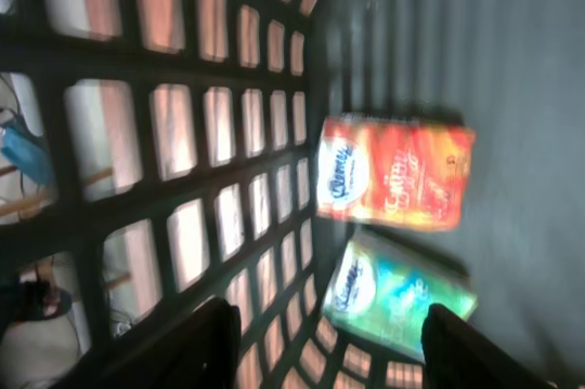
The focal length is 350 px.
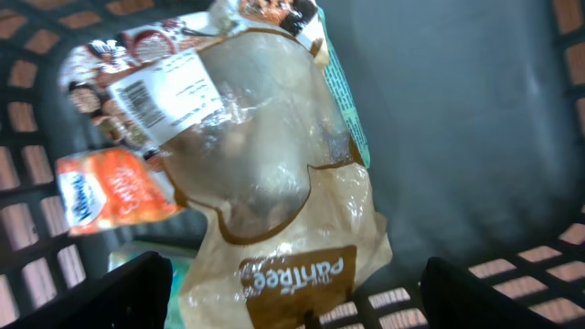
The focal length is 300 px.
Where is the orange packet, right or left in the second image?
left
